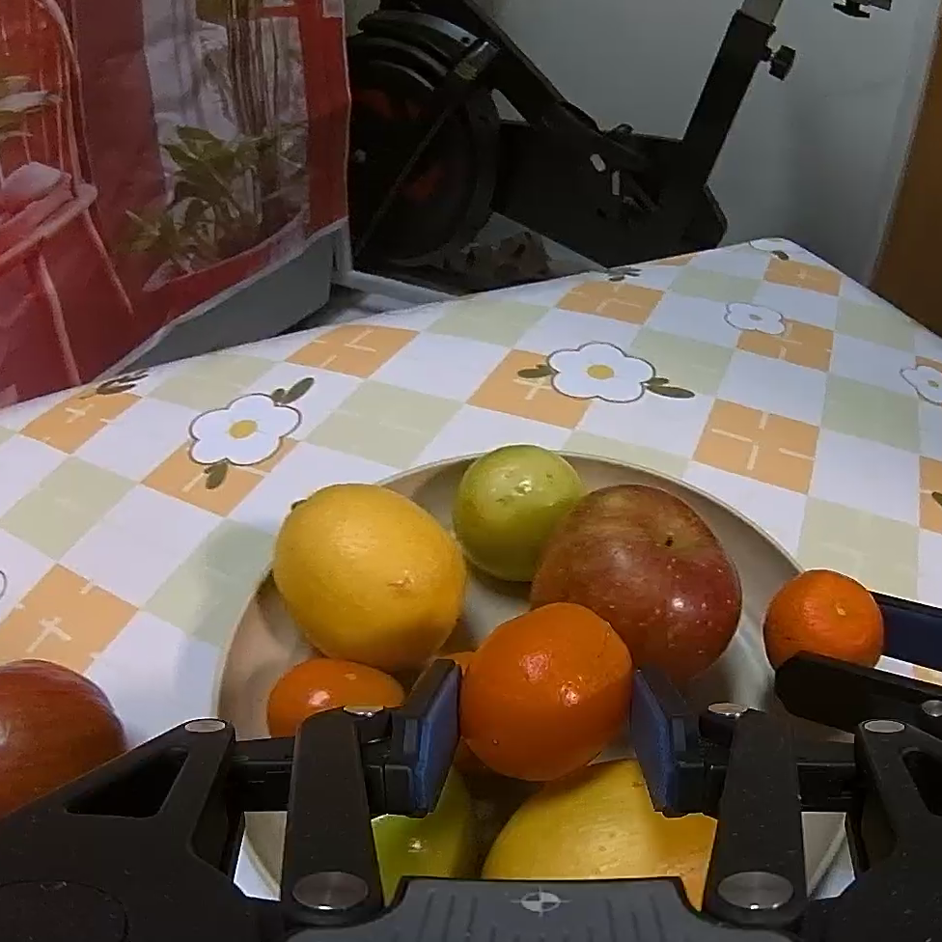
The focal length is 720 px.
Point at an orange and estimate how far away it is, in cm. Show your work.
Position in the image: (545, 688)
Opposite edges: (474, 756), (615, 632)
Span in pixels = √((615 − 474)² + (756 − 632)²) = 188 px
Actual span ≈ 3.9 cm
Depth = focal length × actual span / span in pixels = 720 × 3.9 / 188 = 14.9 cm
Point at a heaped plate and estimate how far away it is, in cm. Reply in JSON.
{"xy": [741, 521], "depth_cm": 25.4}
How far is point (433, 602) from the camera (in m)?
0.204
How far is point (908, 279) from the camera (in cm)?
69.8
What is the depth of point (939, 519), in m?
0.298
